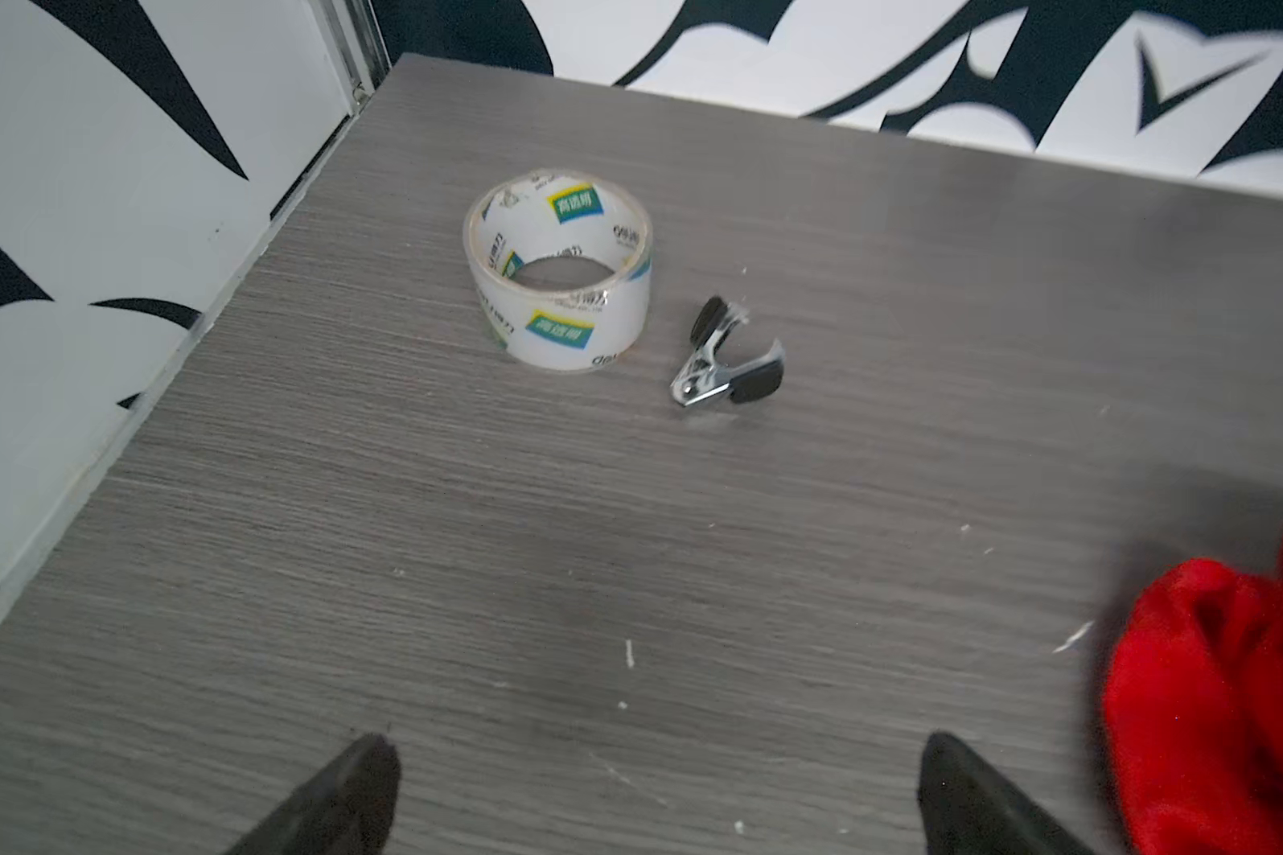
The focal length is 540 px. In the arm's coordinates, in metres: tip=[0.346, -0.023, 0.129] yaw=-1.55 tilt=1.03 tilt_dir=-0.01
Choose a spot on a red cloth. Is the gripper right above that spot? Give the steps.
Red cloth: pixel (1255, 675)
Going straight down, the gripper lands at: (628, 801)
Gap right in the picture ≈ 0.239 m
Gap up in the picture ≈ 0.036 m
Picture right, in the arm's axes = (cos(yaw), sin(yaw)) = (cos(-1.55), sin(-1.55)) = (0.021, -1.000)
Picture up, in the arm's axes = (-sin(yaw), cos(yaw)) = (1.000, 0.021)
Move = gap right · picture right + gap up · picture up = 0.239 · (0.021, -1.000) + 0.036 · (1.000, 0.021) = (0.041, -0.238) m
Target = tip + move = (0.346, -0.023) + (0.041, -0.238) = (0.387, -0.261) m
Length of the move = √(0.041² + (-0.238)²) = 0.242 m
Lined up (within 0.02 m)? 0.242 ≥ 0.02, so no
